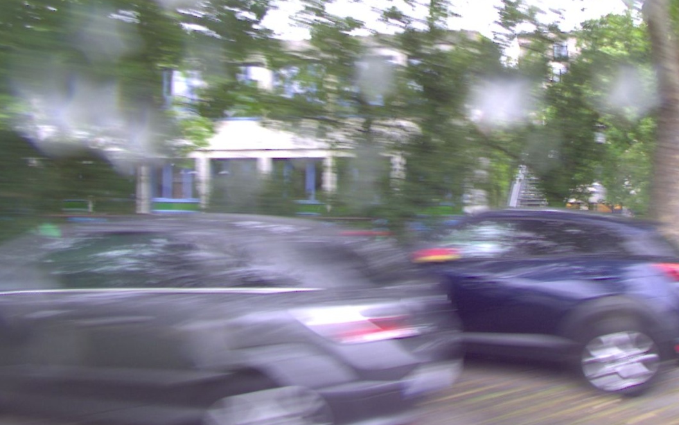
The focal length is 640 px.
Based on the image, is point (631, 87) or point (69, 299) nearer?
point (69, 299)

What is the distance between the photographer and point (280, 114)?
11.9 metres

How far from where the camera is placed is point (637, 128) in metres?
14.9

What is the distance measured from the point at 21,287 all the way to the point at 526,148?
11.6 m

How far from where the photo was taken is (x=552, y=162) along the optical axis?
1400 cm

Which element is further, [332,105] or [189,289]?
[332,105]

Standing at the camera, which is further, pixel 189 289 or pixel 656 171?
pixel 656 171

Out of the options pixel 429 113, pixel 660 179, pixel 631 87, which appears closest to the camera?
pixel 660 179

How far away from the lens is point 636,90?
45.1 feet

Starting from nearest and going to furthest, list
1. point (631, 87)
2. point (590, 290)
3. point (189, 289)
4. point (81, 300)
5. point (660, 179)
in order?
1. point (189, 289)
2. point (81, 300)
3. point (590, 290)
4. point (660, 179)
5. point (631, 87)

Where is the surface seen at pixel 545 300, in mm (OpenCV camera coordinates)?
(1780, 729, 5315)

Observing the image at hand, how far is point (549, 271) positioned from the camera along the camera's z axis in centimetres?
529

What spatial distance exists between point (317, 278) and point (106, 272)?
4.52 feet

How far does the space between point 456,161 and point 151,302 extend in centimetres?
845

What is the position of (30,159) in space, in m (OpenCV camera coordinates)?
(-3.52, -0.59, 7.92)

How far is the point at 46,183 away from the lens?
26.2 feet

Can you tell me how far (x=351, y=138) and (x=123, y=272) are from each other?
780 centimetres

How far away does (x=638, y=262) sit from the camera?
198 inches

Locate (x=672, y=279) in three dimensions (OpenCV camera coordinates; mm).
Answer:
(2740, 528, 4945)

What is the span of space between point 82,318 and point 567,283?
367 centimetres

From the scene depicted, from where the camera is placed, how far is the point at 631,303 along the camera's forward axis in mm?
4977

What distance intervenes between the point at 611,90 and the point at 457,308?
1104 cm

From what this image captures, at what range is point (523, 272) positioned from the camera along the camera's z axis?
5.43 m
